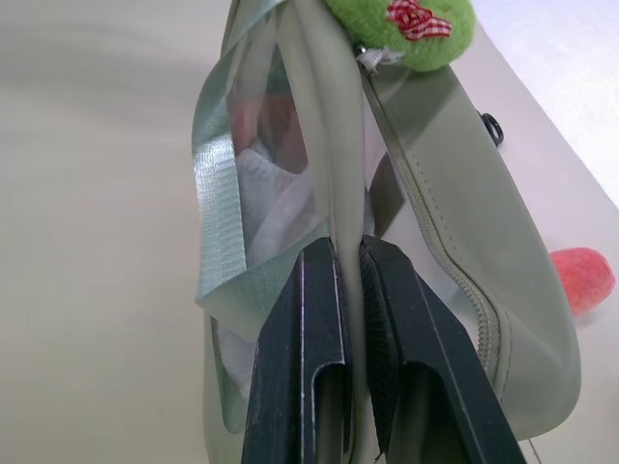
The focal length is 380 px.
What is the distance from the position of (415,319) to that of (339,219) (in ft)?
0.11

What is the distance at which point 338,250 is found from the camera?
87 mm

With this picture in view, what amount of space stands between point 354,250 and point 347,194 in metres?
0.01

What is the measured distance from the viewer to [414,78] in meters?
0.13

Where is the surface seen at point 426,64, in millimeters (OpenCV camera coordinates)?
(40, -55, 125)

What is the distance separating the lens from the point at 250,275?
12.1 centimetres

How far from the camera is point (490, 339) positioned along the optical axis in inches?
3.67

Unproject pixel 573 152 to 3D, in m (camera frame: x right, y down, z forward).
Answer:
(0.442, -0.131, 0.621)

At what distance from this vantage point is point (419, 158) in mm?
120

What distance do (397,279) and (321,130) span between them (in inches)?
2.05

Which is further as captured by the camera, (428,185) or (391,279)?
(428,185)

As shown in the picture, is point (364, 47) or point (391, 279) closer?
point (391, 279)

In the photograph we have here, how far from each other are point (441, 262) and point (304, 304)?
4.7 cm

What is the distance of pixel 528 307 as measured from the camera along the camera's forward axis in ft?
0.33

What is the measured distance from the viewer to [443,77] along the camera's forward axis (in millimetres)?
130

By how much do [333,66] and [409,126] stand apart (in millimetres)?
32

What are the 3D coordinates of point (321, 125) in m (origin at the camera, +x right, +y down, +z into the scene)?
(0.005, -0.030, 0.107)

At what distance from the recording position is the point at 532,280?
0.10 m

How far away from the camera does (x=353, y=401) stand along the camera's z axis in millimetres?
73

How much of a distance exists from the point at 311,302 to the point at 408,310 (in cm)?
1.7
